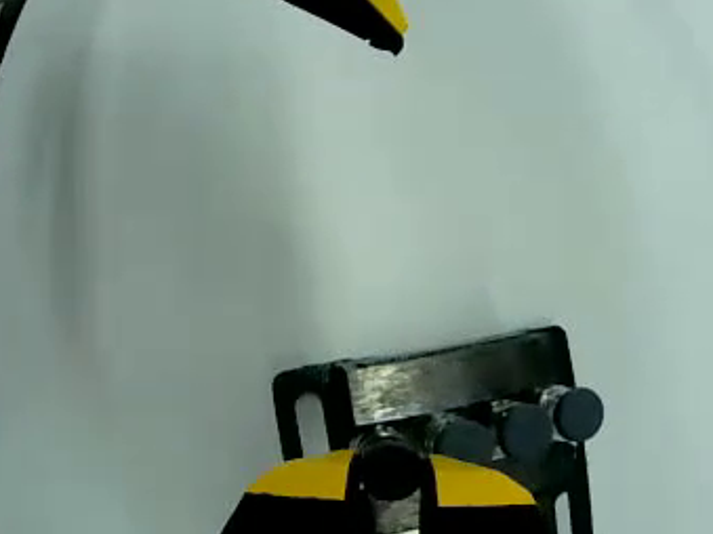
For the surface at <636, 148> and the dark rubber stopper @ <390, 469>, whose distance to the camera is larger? The surface at <636, 148>
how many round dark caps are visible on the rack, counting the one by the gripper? four
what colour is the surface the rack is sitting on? pale grey-green
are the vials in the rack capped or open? capped
